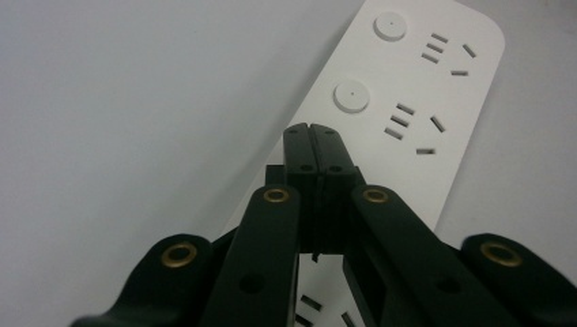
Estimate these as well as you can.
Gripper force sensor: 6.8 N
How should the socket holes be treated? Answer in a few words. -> keep metal tips out of them
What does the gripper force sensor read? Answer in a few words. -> 6.8 N
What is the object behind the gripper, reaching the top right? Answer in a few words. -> a white power strip
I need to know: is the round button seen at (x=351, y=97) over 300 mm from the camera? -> no
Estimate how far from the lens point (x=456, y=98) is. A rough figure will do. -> about 128 mm
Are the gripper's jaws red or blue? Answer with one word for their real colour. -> black
